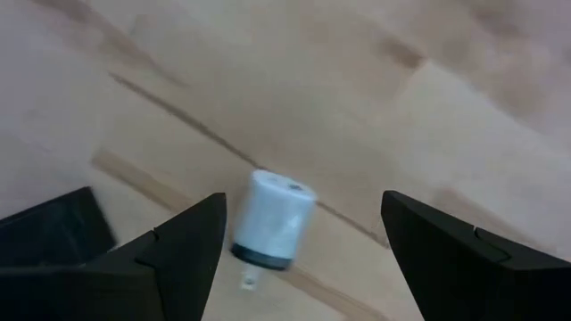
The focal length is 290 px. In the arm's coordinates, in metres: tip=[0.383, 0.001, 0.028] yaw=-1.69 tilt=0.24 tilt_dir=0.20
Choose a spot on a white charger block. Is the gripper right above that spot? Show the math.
White charger block: pixel (280, 200)
Where the gripper would land: (311, 198)
Offset right in the image ≈ -0.013 m
Offset up in the image ≈ 0.000 m
Image right, in the arm's axes = (cos(yaw), sin(yaw)) = (cos(-1.69), sin(-1.69)) = (-0.119, -0.993)
Image up, in the arm's axes = (-sin(yaw), cos(yaw)) = (0.993, -0.119)
Move = offset right × image right + offset up × image up = -0.013 × (-0.119, -0.993) + 0.000 × (0.993, -0.119) = (0.002, 0.013) m
Target = tip + move = (0.383, 0.001) + (0.002, 0.013) = (0.385, 0.014) m
Length of the move = √(0.002² + 0.013²) = 0.013 m
Lined up (within 0.02 m)? 0.013 < 0.02, so yes
